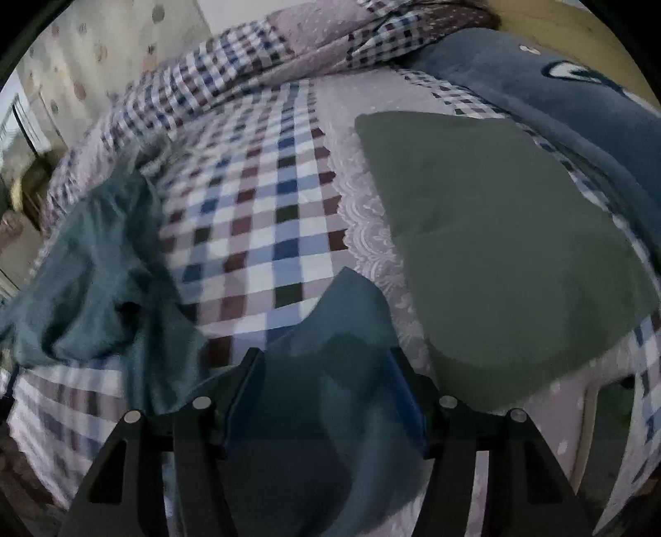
How far away from the viewer does the folded grey cloth near column 496, row 248 sit in millimetres?
=> 147
whether the checked bedspread near column 265, row 215 is farther from the viewer than the point at column 464, row 171
=> Yes
depth of the point at column 182, row 310
Give it in millimetres.
=> 209
how much deeper in the frame is the point at column 140, row 274 than the point at column 146, row 393
Give it in millimetres.
=> 33
Which would the camera see as farther away: the point at column 462, row 471 or the point at column 455, row 210?
=> point at column 455, row 210
how far away is the point at column 372, row 247 from the camera in this shot
Give it in millimetres.
=> 208
distance from the checked bedspread near column 265, row 215 to the point at column 462, row 471 in millimetres?
=> 263
